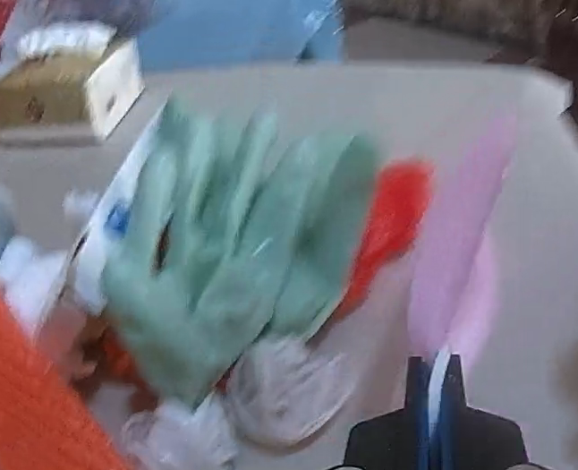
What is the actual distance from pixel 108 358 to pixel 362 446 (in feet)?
0.585

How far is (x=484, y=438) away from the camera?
8.9 cm

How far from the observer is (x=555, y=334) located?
0.237 m

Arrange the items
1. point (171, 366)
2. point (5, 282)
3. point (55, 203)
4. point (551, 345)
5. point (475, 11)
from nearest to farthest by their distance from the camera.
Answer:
point (171, 366) < point (551, 345) < point (5, 282) < point (55, 203) < point (475, 11)

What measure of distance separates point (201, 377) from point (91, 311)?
4.6 cm

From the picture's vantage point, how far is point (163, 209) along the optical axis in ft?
0.658

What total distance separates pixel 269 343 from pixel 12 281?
0.522ft

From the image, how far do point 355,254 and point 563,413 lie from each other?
0.379 ft

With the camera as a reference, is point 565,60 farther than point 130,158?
Yes

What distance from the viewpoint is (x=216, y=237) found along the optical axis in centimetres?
21.1

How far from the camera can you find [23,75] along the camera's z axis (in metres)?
0.416

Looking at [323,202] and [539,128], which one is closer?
[323,202]

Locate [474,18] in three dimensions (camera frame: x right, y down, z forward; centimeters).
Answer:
(68.9, -85.2, 193.1)

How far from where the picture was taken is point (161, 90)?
0.492m

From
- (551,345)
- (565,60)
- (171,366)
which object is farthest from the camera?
(565,60)

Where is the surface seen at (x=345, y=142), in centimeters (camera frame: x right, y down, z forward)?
(2.4, -3.9, 23.3)

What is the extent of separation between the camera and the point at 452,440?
0.295ft

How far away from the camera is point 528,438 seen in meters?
0.198

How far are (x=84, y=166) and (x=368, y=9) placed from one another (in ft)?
6.932

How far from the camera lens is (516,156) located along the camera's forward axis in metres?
0.361

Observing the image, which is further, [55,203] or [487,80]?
[487,80]

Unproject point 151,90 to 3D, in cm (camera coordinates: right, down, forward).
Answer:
(-13.4, -13.2, 49.6)
